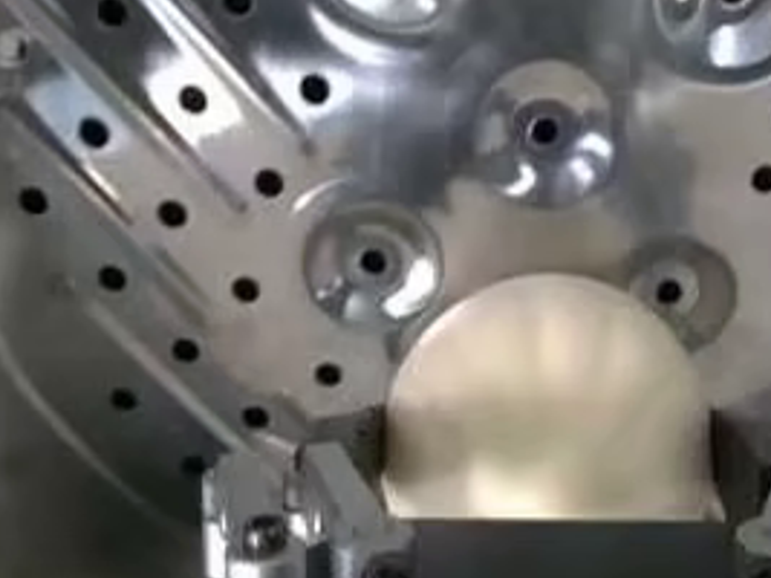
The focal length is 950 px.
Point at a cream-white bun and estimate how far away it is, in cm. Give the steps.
Pixel: (544, 408)
Opposite edges: (391, 397), (703, 397)
Span in the image = 703 - 391 = 312 px
True span ≈ 7.7 cm
Distance = focal length · true span / span in the image = 950 · 7.7 / 312 = 23.4 cm
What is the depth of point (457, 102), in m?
0.214
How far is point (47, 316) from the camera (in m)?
0.226
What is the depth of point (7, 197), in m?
0.216
